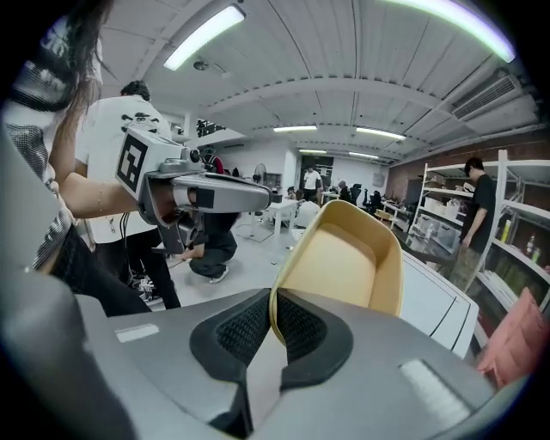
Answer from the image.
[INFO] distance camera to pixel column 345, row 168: 6.16 m
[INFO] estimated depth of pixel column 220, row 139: 5.27 m
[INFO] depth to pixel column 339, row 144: 5.10 m
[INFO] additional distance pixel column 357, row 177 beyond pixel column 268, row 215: 2.73 m
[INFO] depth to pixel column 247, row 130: 4.48 m
